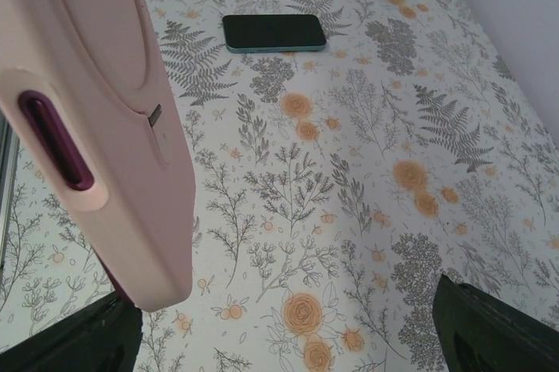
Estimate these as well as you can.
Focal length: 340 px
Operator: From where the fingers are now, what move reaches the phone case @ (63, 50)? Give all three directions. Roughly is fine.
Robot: 4 cm to the left, 7 cm up, 1 cm back.
